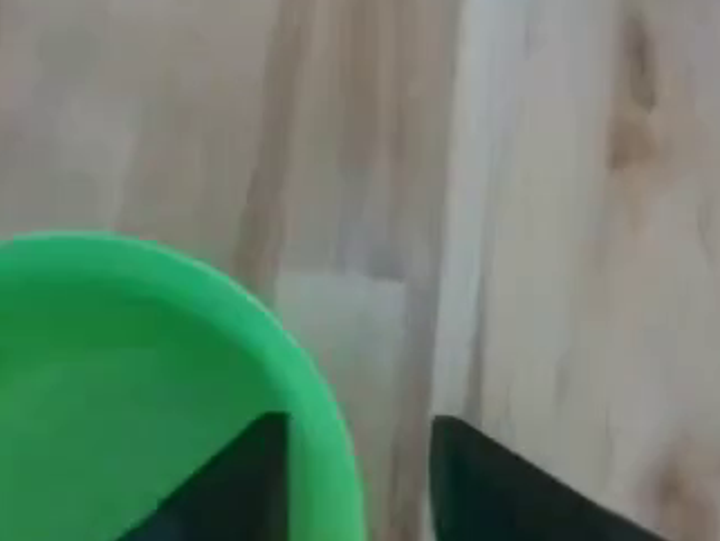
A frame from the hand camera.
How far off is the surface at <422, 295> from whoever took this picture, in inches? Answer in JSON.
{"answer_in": 7.6}
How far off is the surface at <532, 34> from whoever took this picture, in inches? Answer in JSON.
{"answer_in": 8.5}
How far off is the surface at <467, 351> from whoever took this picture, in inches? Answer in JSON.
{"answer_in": 7.5}
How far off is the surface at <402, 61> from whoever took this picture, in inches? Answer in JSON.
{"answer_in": 8.3}
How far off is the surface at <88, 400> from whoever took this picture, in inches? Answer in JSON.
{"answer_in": 5.7}
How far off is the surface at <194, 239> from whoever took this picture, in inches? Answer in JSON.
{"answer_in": 7.6}
